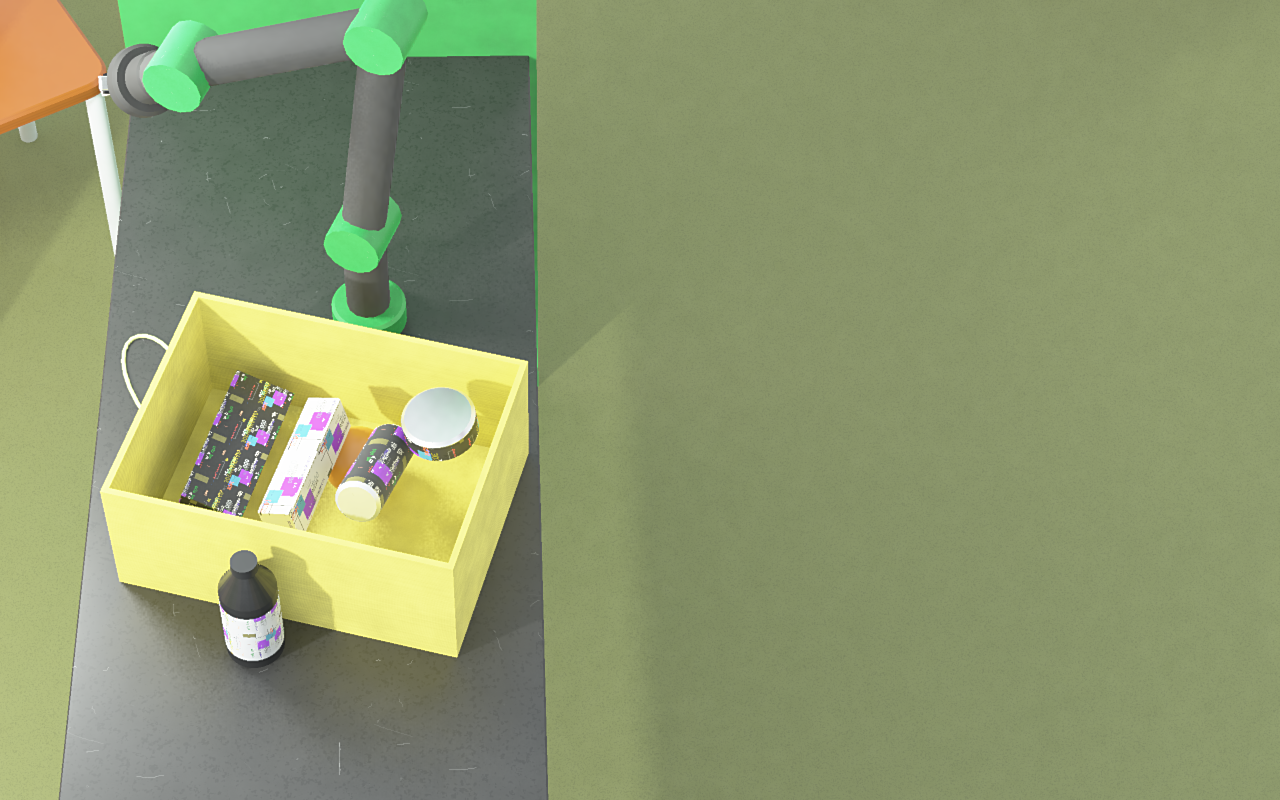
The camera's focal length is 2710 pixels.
Operator: I'd like to know the width of the bottle @ x=251, y=611.
A) 0.03 m B) 0.06 m C) 0.04 m
Robot: B
Operator: Quick one: is the box @ x=237, y=446 under 0.04 m wide?
A) Yes B) No
Robot: B
Operator: Distance between the box @ x=237, y=446 and the can @ x=374, y=474 please
A) 0.29 m B) 0.20 m C) 0.14 m D) 0.09 m
Robot: B
